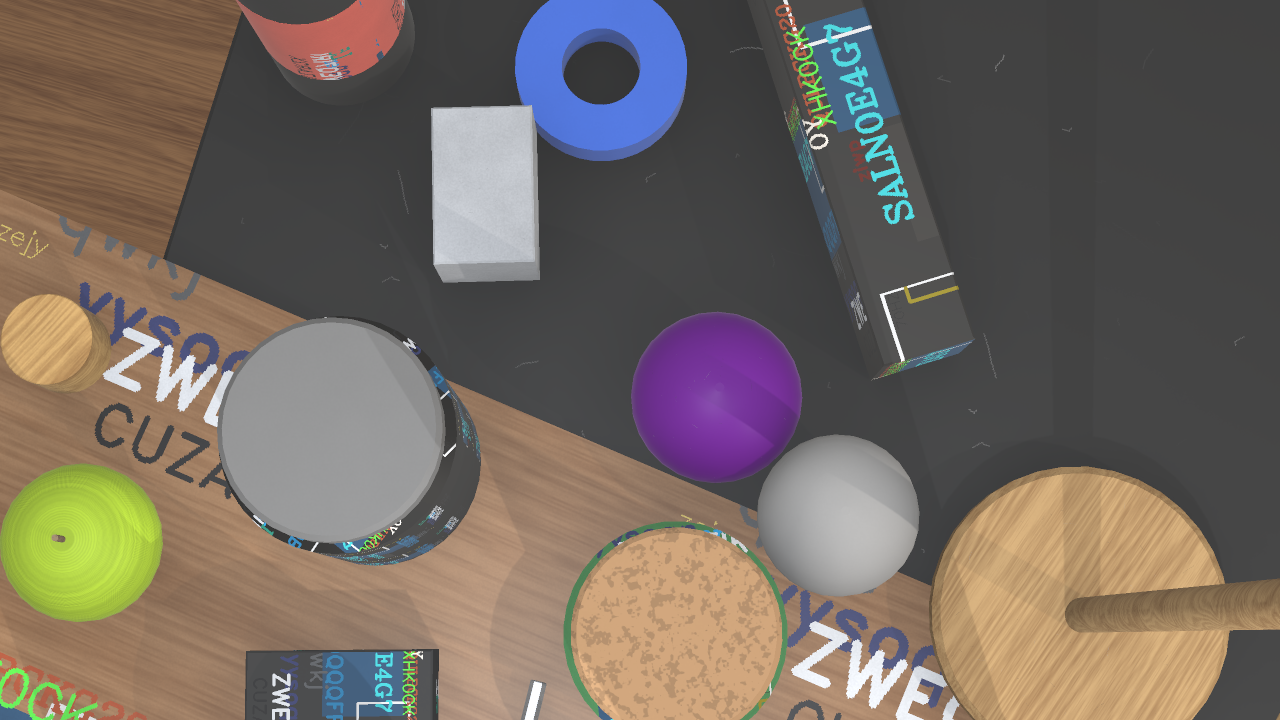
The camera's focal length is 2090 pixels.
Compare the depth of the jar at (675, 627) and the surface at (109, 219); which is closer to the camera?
The jar at (675, 627) is the nearer one.
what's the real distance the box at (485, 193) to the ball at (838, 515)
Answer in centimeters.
Straight line: 18.6 centimeters.
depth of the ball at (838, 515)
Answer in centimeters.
It's about 77.8 centimeters away.
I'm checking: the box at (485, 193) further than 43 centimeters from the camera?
Yep.
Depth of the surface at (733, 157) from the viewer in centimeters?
The camera is 86.3 centimeters from the surface at (733, 157).
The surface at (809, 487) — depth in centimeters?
That's 78.4 centimeters.
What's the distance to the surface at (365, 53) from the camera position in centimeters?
About 80.8 centimeters.
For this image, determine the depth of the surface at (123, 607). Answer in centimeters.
I'd estimate 80.6 centimeters.
